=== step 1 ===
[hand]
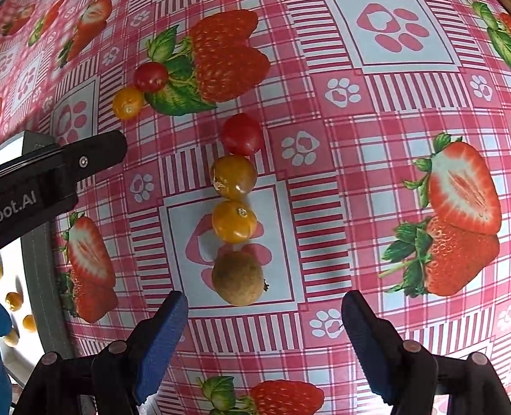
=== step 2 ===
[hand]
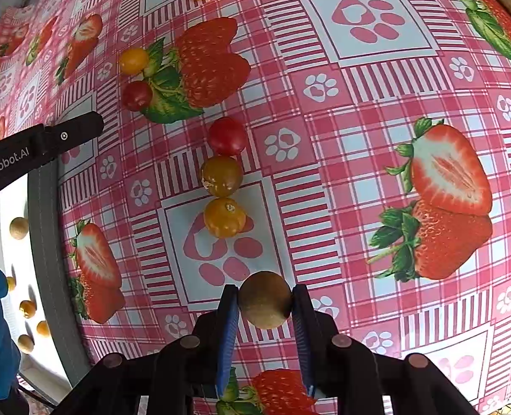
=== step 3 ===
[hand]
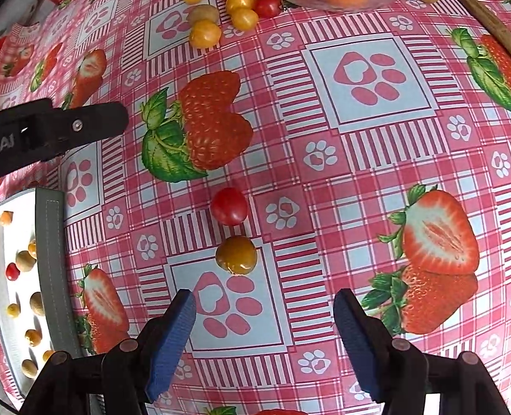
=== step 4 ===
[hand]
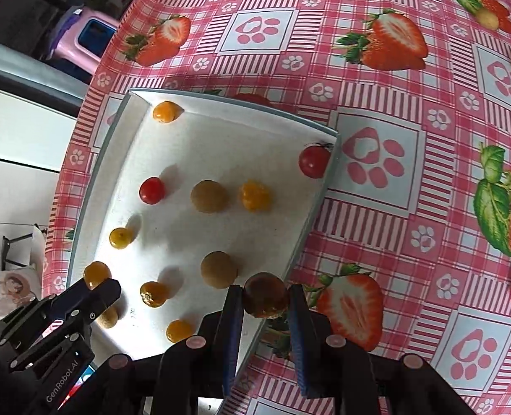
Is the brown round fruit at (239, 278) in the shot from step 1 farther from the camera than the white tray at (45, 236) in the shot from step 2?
No.
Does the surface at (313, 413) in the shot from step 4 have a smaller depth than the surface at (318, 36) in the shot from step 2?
No.
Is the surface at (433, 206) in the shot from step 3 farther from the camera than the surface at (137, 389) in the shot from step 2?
Yes.
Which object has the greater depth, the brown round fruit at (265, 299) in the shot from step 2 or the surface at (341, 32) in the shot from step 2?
The surface at (341, 32) in the shot from step 2.
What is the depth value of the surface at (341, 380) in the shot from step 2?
~6.0 cm.
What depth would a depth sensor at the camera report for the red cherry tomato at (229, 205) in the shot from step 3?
~14.0 cm.
